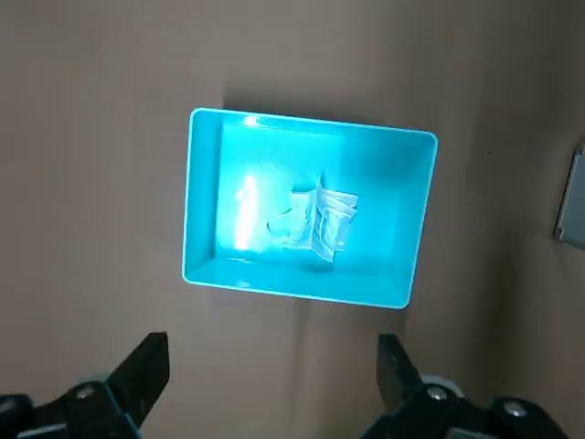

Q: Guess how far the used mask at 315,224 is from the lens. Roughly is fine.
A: The used mask at 315,224 appears at a camera distance of 57 cm.
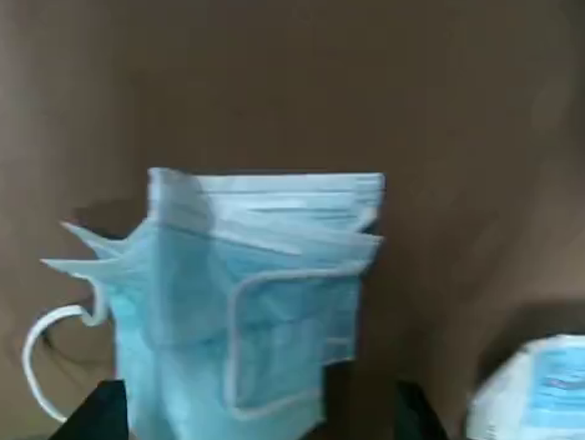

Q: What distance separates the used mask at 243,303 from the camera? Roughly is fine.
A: The distance between the lens and the used mask at 243,303 is 18 cm.
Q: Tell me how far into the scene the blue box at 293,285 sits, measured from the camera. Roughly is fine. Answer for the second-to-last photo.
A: Measured from the camera, the blue box at 293,285 is 53 cm away.
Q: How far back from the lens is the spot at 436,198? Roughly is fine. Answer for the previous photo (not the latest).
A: Looking through the camera, the spot at 436,198 is about 56 cm away.
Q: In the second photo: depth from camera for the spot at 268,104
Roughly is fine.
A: The spot at 268,104 has a depth from the camera of 15 cm.
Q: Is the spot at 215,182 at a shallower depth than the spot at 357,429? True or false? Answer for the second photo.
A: True
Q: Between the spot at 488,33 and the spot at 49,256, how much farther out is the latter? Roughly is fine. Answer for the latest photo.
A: The range offset of the spot at 49,256 beyond the spot at 488,33 is 3 cm.
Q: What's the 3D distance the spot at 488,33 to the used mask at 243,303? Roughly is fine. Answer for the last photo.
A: Between the spot at 488,33 and the used mask at 243,303, the distance is 12 cm.
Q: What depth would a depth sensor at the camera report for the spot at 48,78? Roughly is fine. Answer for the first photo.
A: Along the camera's viewing axis, the spot at 48,78 is 56 cm out.
